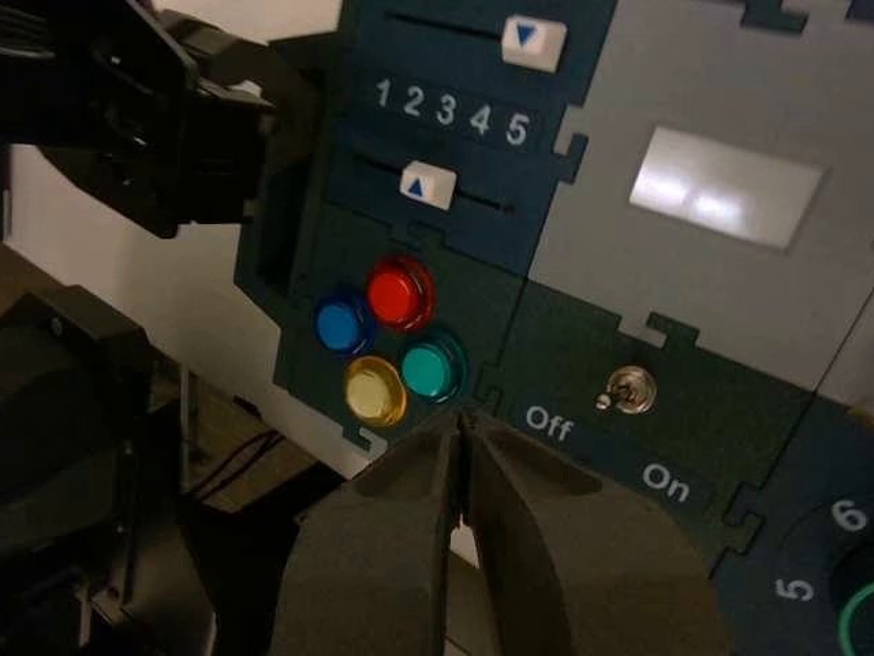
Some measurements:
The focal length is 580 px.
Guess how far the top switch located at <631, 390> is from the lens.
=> 203 mm
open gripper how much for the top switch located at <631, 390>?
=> 17 mm
